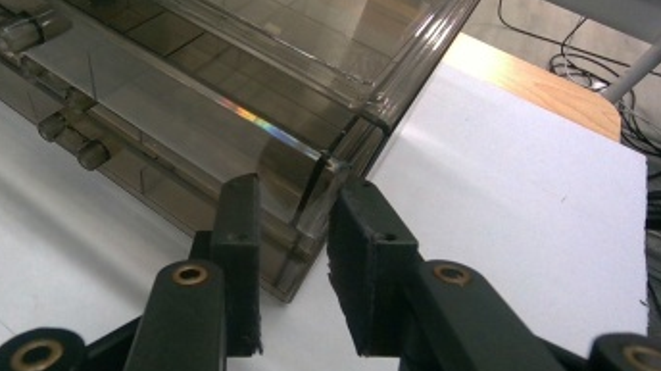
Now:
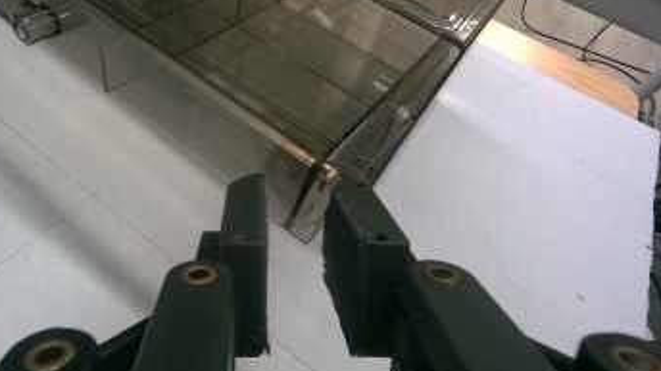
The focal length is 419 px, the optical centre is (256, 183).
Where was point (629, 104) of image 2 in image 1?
[610, 121]
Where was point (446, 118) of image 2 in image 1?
[409, 158]
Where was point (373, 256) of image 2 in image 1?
on the gripper
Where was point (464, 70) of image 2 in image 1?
[428, 97]
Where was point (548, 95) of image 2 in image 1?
[522, 120]
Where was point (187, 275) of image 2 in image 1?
on the gripper
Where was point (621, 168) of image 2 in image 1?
[606, 204]
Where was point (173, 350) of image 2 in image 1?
on the gripper
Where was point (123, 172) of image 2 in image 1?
[16, 259]
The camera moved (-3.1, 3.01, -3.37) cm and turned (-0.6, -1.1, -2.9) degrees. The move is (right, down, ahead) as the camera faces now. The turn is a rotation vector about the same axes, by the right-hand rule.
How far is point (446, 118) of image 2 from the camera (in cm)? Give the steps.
Match in image 1: (409, 158)
Lens distortion: small
With the camera's turn undone = (409, 158) rotated by (0.6, 1.1, 2.9) degrees = (419, 161)
Shift in y = 161 - 118 = 43 px
Pixels from centre = 161 - 183 = -22 px
Depth = (focal length * move down - pixels from centre * move ahead) / shift = (419 * 3.01 - (-22) * (-3.37)) / 43 = (1261.19 - 74.14) / 43 = 1187.05 / 43 = 27.6 cm
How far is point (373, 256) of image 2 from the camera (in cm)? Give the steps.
Match in image 1: it moves with the camera, so can't triangulate
Depth by eye ≈ 7.4 cm
